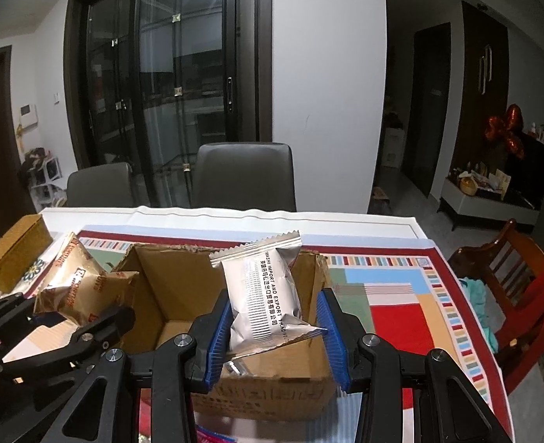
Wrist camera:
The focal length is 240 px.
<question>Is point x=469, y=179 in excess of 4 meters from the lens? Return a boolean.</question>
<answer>false</answer>
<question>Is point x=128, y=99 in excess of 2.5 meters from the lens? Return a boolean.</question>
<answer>false</answer>
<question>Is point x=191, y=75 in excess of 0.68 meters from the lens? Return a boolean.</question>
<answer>true</answer>
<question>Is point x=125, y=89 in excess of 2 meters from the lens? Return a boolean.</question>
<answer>false</answer>
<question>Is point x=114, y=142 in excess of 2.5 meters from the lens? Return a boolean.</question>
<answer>false</answer>
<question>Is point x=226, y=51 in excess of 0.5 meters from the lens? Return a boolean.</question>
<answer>true</answer>
